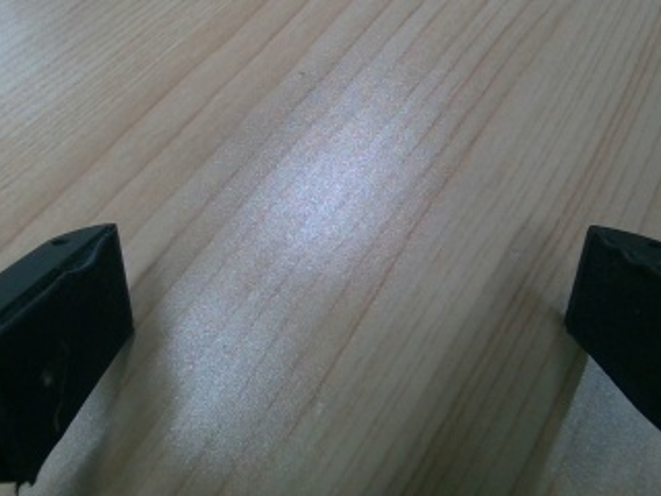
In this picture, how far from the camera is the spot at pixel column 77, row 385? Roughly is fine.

7 cm.

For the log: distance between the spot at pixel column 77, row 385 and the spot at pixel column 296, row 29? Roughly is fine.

11 cm.

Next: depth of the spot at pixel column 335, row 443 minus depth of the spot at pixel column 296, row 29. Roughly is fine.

-4 cm.

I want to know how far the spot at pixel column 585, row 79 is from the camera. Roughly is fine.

13 cm.

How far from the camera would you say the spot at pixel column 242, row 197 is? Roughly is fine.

11 cm.

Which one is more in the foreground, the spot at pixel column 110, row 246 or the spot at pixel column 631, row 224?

The spot at pixel column 110, row 246.

